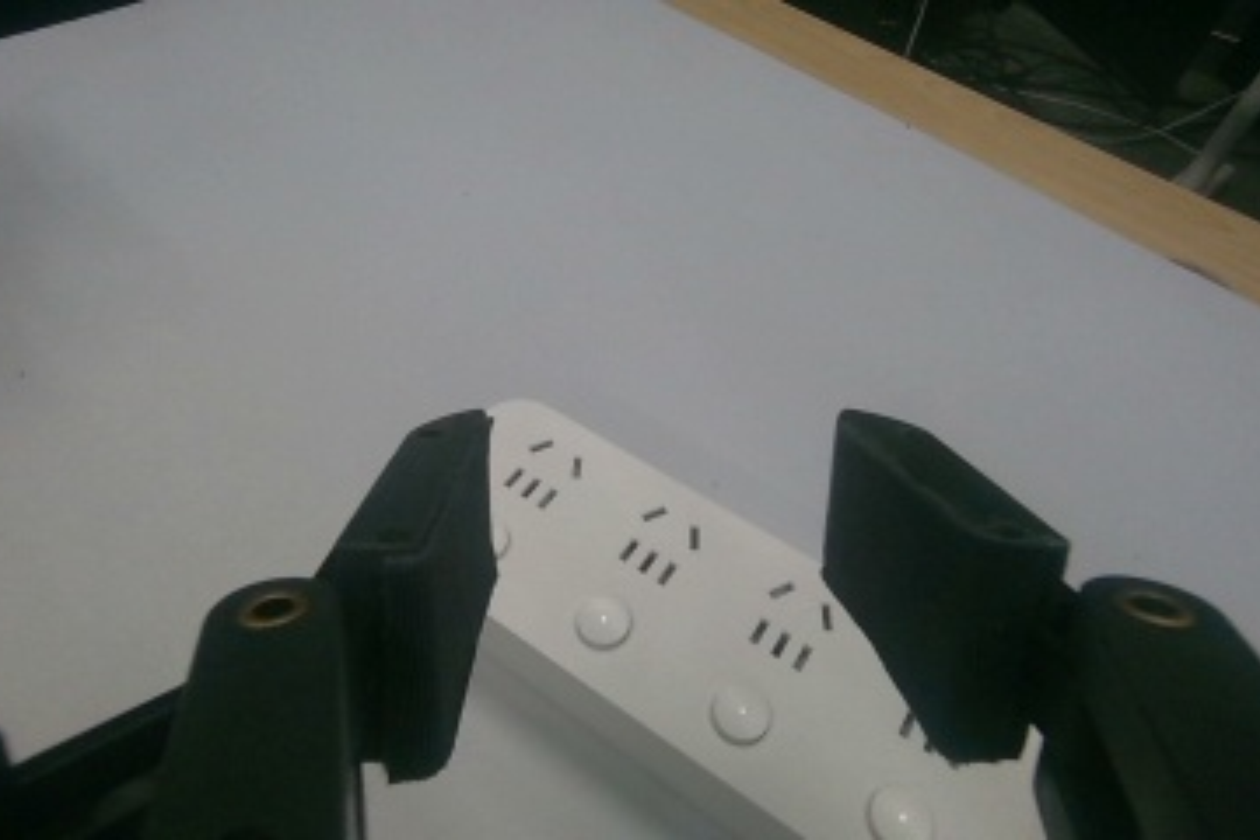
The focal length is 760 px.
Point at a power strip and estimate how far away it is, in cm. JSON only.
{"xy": [673, 624], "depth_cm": 20.4}
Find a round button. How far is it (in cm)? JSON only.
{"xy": [740, 708], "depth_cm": 18.9}
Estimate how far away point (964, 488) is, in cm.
7.8
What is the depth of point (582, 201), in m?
0.367
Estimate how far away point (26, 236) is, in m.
0.344
